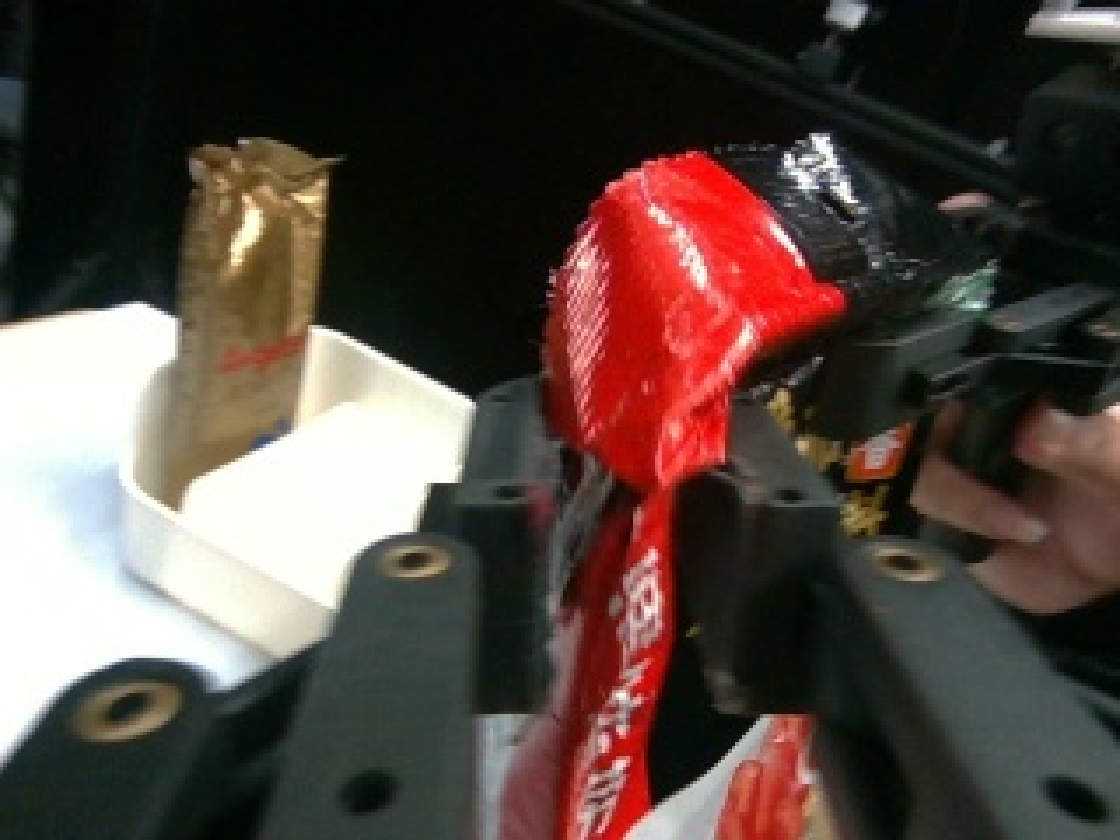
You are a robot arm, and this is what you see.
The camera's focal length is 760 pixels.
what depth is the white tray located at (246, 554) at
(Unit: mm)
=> 300 mm
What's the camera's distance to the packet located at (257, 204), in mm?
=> 315 mm
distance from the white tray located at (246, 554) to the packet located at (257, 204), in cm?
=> 14.4 cm
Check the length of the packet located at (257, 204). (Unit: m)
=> 0.139 m
